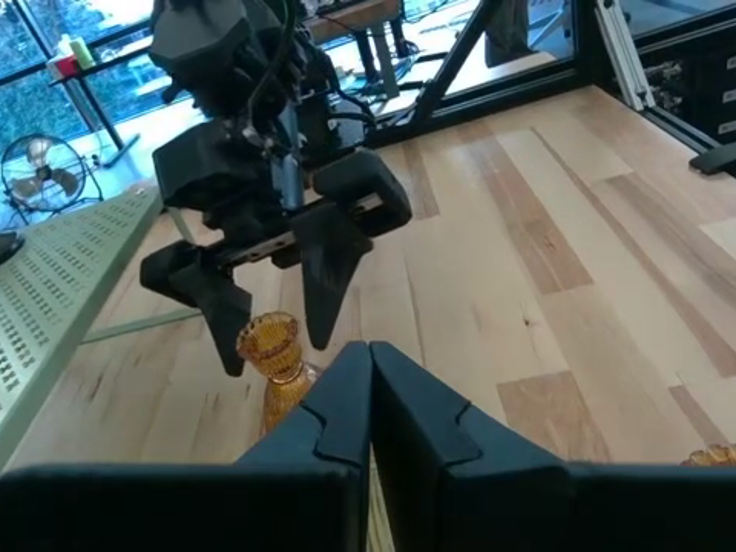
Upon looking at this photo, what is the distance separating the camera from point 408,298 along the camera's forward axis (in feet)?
1.449

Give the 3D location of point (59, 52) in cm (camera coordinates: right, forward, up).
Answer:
(-247.2, 375.6, 179.0)

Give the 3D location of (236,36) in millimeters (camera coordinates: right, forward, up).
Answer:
(-82, 302, 149)

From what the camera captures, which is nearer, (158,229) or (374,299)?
(374,299)

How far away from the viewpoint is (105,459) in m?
0.383

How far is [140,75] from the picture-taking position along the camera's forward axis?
398.4 cm

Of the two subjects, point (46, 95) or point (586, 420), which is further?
point (46, 95)

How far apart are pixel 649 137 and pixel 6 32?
494.8cm

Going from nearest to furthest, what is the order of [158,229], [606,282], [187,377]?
[606,282] < [187,377] < [158,229]

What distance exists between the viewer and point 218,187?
0.983ft

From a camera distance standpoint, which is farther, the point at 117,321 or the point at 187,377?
the point at 117,321

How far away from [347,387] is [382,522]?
241 mm

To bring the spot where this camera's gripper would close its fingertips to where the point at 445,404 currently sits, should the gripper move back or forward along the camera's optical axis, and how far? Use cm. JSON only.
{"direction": "back", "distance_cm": 3.4}

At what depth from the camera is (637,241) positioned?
41.9 centimetres

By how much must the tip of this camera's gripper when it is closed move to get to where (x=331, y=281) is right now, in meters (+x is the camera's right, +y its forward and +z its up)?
(-0.024, 0.209, 0.017)

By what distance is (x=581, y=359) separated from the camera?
1.122 feet

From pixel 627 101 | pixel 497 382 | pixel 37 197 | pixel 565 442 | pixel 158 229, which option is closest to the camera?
pixel 565 442

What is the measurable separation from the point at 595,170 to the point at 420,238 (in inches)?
7.44

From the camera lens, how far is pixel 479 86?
0.744 metres

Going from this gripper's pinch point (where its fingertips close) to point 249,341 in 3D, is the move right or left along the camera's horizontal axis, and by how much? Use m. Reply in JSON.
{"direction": "left", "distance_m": 0.074}

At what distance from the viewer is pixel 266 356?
0.294m

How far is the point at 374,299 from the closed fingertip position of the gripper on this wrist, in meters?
0.343

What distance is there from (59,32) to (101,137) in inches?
33.69

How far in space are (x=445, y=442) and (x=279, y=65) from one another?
317 millimetres

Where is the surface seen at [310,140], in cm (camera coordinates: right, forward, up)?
(-8.4, 71.4, 19.6)

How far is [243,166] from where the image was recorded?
0.305 m

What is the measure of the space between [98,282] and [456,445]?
312 mm
